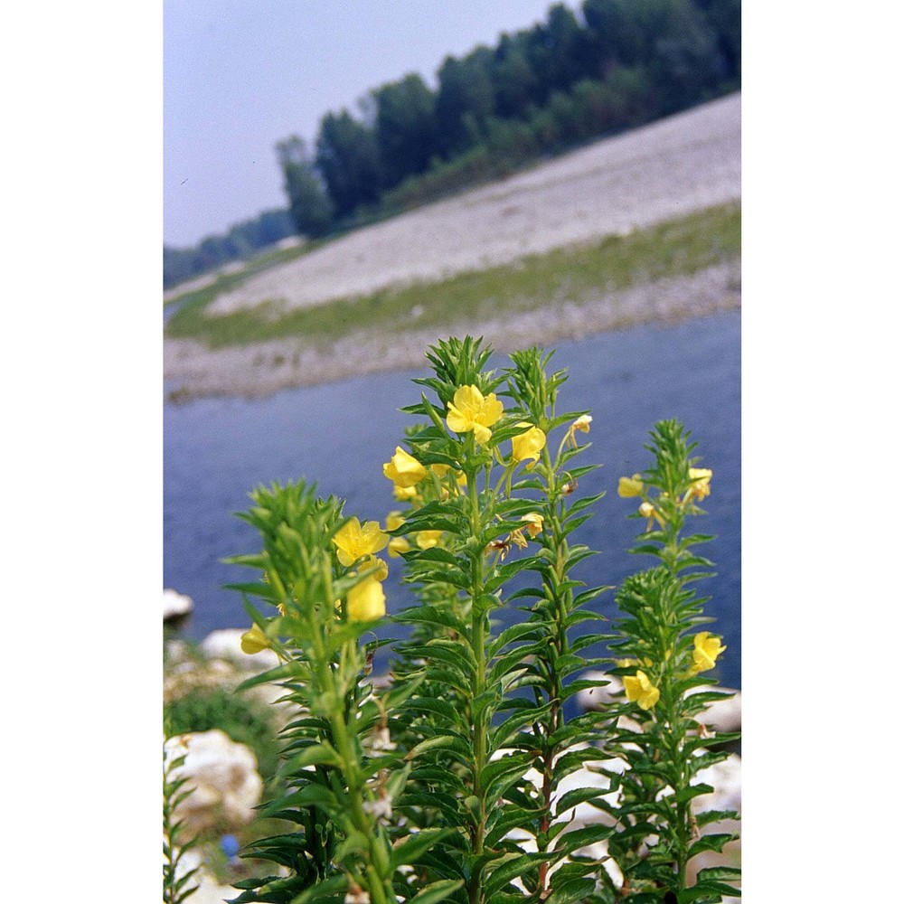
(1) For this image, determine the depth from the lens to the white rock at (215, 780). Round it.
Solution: Roughly 406 cm.
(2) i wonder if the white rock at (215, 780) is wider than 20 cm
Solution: yes
